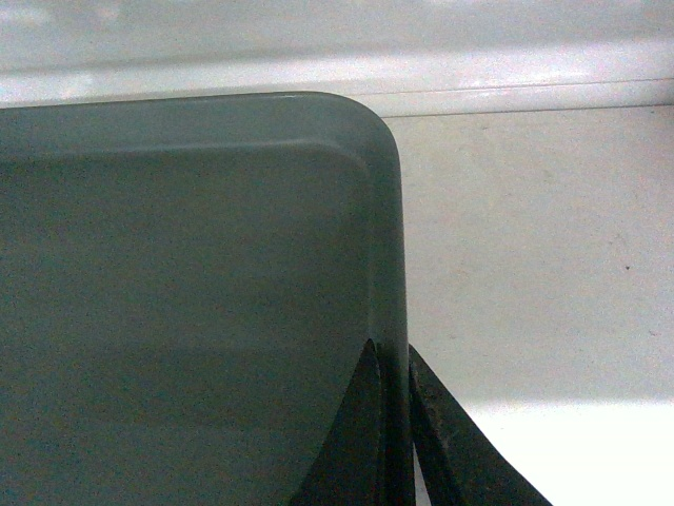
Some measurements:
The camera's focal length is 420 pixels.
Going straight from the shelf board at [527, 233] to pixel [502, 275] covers 3.4 centimeters.
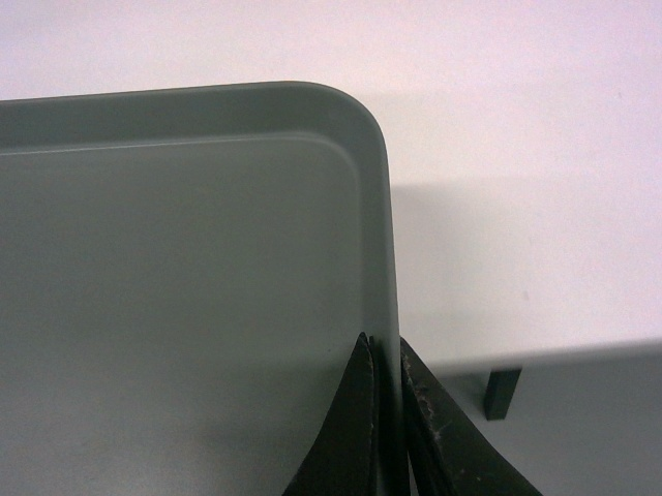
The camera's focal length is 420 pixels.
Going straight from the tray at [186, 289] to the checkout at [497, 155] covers 18.3 centimeters.
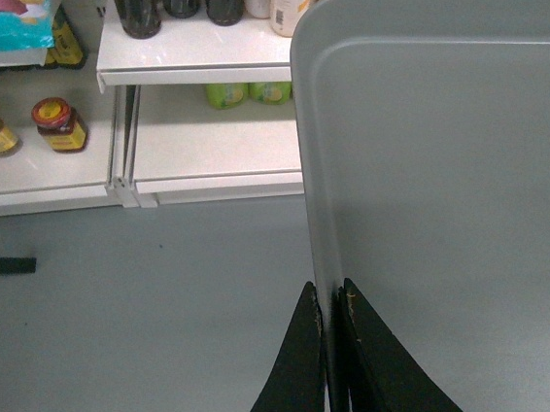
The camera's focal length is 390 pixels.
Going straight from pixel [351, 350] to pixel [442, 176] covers 6.9 centimeters.
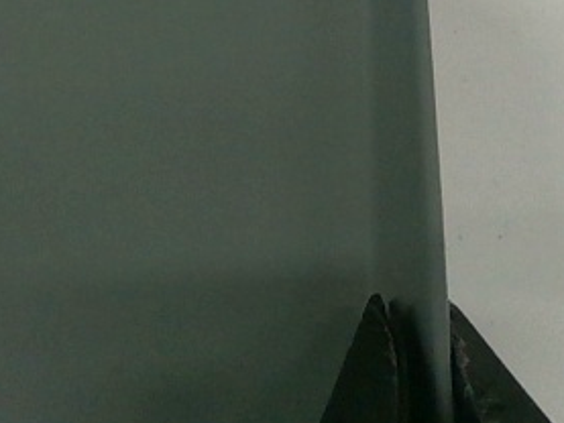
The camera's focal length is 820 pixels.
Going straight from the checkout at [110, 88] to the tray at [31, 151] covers 1.6 centimeters.
